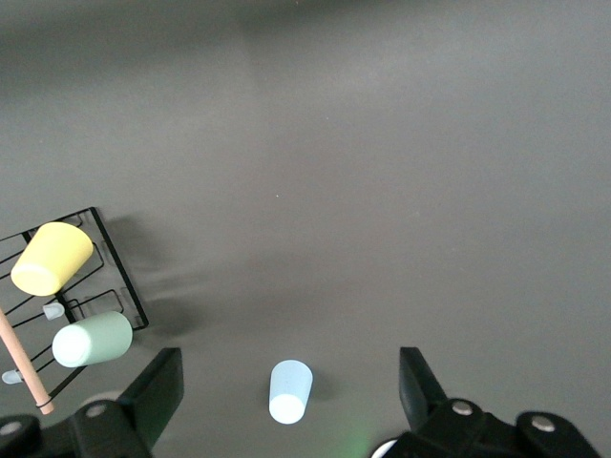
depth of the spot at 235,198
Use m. 0.593
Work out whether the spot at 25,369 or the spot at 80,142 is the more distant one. spot at 80,142
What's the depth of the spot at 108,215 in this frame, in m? 0.610
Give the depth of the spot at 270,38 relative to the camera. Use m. 0.529
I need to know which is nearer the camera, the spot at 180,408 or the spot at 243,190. spot at 243,190
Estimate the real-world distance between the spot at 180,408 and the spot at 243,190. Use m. 0.447
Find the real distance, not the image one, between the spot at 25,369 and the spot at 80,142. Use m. 0.337
